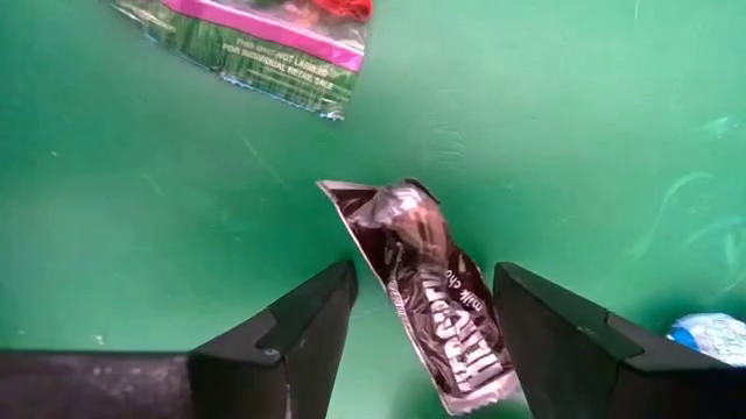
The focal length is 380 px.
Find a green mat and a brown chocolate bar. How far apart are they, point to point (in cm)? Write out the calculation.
Green mat: pixel (560, 128), depth ~ 10.9 cm
Brown chocolate bar: pixel (424, 284), depth ~ 10.1 cm
Difference across the image ~ 5.9 cm
Depth difference = 10.9 - 10.1 = 0.8 cm
Straight-line distance = sqrt(difference across the image**2 + depth difference**2) = sqrt(5.9**2 + 0.8**2) = 6.0 cm
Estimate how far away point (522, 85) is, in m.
0.104
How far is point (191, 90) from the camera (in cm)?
9.3
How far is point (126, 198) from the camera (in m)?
0.097
